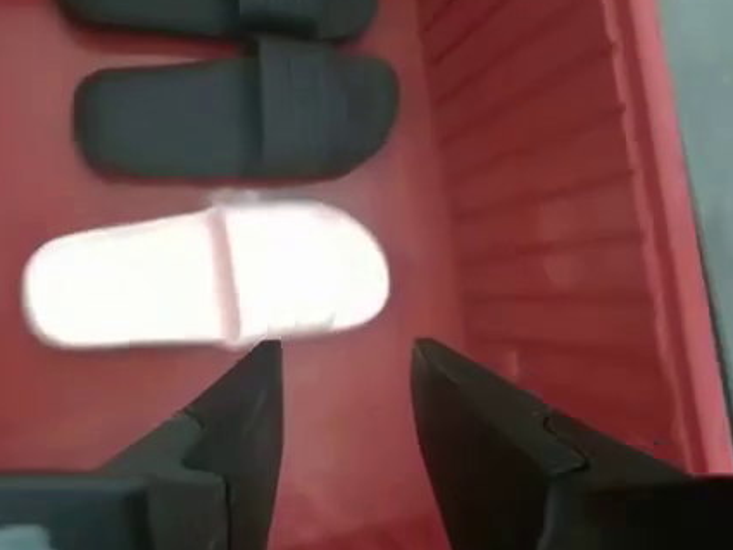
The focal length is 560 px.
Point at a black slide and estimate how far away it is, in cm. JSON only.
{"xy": [281, 112], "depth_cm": 38.1}
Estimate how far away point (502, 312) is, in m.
0.40
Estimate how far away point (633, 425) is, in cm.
29.8
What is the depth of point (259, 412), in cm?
7.4
